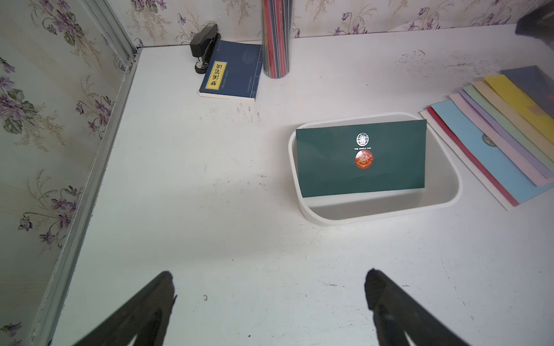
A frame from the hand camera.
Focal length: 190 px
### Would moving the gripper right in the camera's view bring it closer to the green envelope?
yes

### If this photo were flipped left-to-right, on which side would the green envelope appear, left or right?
left

